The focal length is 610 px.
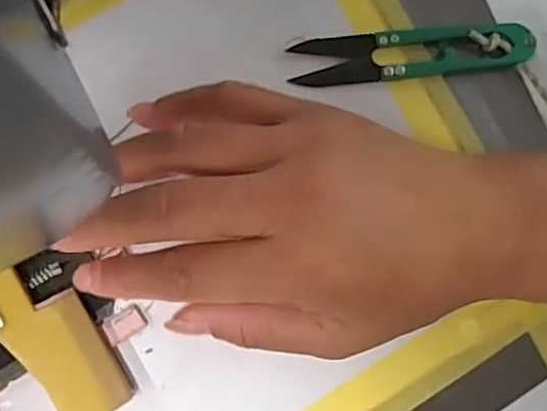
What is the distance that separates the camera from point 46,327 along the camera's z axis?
239mm

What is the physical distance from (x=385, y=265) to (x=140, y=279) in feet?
0.264

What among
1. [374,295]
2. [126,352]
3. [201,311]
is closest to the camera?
[374,295]

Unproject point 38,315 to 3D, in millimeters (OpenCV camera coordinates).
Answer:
(-88, 42, 239)

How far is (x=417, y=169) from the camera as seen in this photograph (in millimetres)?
209

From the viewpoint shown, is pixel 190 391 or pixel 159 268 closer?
pixel 159 268

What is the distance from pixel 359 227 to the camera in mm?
192

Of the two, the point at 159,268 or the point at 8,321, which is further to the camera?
the point at 8,321

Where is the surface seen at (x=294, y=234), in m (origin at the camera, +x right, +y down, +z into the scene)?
(0.007, 0.009, 0.188)

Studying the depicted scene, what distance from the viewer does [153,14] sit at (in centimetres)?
25.9

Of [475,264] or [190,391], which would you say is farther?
[190,391]

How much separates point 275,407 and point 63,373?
0.083 meters

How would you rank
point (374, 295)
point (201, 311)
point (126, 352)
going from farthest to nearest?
point (126, 352) → point (201, 311) → point (374, 295)

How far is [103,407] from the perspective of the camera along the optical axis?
0.236 meters

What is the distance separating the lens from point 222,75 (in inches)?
10.28

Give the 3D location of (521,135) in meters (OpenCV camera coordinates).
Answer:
(0.111, -0.031, 0.265)

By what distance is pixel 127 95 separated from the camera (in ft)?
0.822

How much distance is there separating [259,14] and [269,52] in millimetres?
17

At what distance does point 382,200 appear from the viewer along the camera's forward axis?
199 mm

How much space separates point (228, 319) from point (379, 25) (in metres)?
0.142

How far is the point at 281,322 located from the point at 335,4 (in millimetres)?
140

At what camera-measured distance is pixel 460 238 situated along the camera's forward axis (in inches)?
8.19

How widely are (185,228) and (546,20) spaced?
195 millimetres
